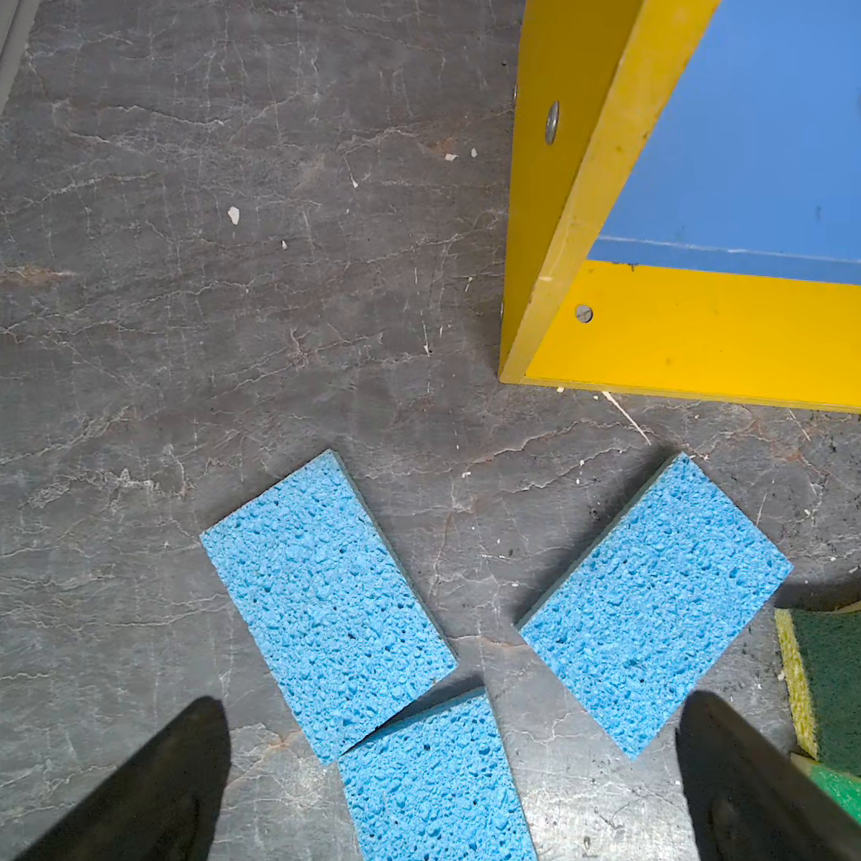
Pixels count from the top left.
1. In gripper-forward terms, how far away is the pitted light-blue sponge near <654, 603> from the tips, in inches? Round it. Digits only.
5
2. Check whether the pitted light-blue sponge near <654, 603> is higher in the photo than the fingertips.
yes
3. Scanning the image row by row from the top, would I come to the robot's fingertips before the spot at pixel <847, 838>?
yes
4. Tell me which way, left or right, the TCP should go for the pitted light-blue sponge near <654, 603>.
right
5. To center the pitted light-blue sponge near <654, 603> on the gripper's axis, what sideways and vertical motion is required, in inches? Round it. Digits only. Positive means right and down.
(4, 4)
